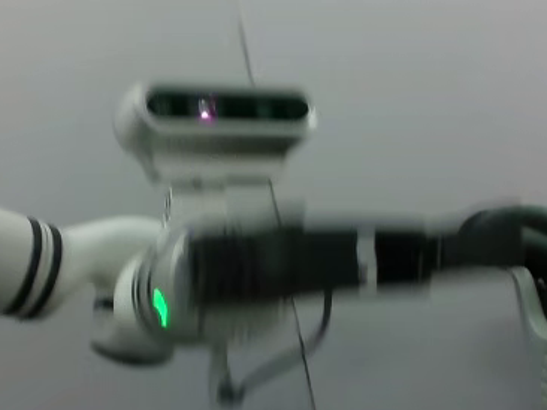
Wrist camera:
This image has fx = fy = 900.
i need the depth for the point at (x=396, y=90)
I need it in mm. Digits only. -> 729
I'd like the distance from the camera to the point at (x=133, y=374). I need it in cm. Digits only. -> 70.0
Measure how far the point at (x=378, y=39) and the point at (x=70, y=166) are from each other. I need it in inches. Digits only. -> 10.3
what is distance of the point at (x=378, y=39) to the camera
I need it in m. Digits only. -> 0.729
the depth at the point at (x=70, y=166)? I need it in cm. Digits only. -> 70.1
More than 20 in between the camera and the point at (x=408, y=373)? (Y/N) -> Y
